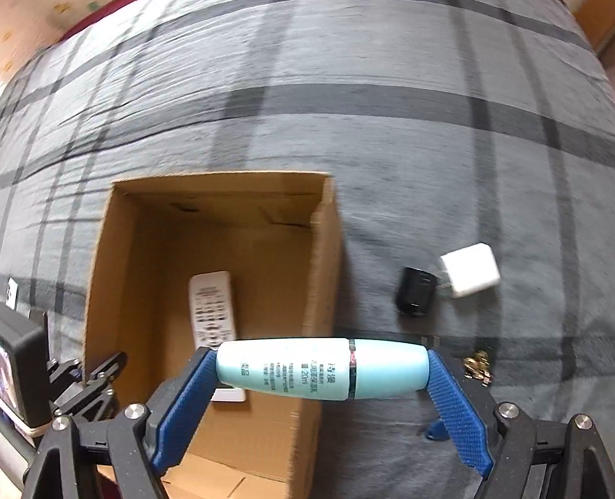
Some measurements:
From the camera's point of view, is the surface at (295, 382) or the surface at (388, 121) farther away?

the surface at (388, 121)

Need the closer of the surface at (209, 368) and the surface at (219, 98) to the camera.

the surface at (209, 368)

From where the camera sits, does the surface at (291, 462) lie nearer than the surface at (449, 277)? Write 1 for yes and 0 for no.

1

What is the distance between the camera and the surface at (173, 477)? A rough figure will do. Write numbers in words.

twenty-one centimetres

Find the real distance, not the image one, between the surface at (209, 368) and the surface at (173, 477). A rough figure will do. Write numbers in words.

twenty-four centimetres

